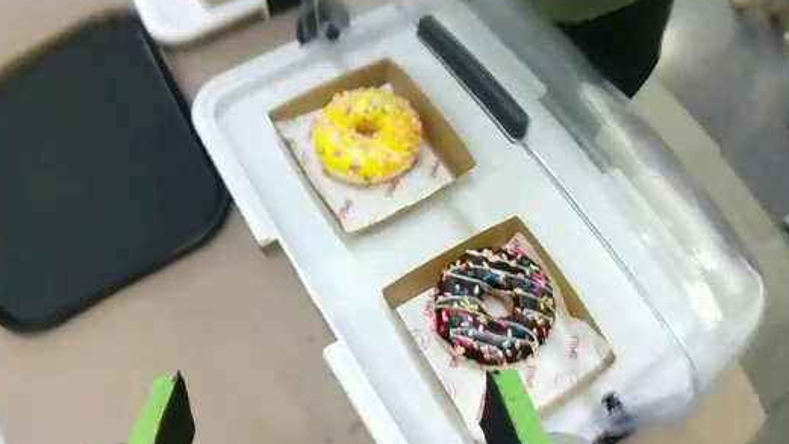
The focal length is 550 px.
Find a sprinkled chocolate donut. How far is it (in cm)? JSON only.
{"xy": [489, 340], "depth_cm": 35.7}
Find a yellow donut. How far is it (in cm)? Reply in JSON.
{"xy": [368, 132], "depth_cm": 43.0}
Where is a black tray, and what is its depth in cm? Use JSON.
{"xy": [56, 162], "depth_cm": 48.7}
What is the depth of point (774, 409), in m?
0.90
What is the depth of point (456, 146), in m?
0.43
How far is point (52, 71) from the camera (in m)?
0.53
